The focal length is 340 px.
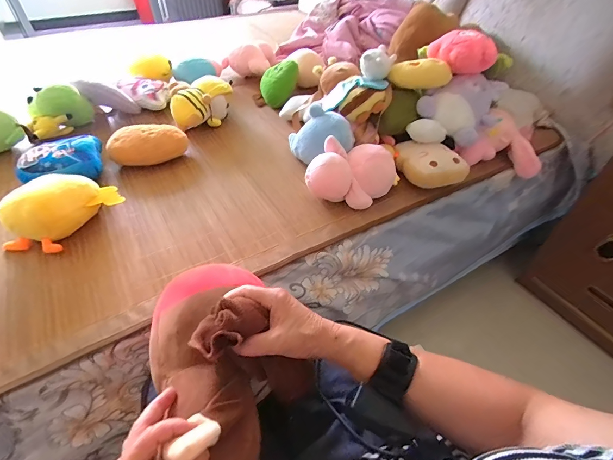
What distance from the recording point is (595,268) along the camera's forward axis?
1.058m

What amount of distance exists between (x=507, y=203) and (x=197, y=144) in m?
0.909

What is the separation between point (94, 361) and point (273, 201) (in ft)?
1.563

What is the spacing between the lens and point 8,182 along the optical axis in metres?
0.865

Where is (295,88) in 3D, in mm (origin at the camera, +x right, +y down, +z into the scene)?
(-42, -529, 1262)

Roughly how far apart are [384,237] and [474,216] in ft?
1.041

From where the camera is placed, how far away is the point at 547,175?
1008 millimetres

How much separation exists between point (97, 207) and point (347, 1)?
1.392 meters

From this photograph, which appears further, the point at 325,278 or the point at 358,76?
the point at 358,76

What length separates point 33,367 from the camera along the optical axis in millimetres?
522

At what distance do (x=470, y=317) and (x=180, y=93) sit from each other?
1.456 metres

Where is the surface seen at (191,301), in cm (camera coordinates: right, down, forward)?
(-15.3, 9.5, 44.9)

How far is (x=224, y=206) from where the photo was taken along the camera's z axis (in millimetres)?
802

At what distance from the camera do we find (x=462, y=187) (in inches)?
34.20

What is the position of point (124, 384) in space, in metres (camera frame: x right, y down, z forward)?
(-0.317, 0.268, 0.585)

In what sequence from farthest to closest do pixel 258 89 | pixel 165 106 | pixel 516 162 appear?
pixel 258 89 > pixel 165 106 > pixel 516 162

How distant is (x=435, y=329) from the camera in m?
1.615

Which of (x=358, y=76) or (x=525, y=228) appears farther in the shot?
(x=525, y=228)

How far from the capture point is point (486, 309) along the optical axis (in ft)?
4.735

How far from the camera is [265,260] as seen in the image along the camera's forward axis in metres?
0.687

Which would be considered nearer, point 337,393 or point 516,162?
point 337,393

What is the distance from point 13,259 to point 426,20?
4.063 feet

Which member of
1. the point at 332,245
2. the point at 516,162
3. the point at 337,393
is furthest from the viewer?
the point at 516,162
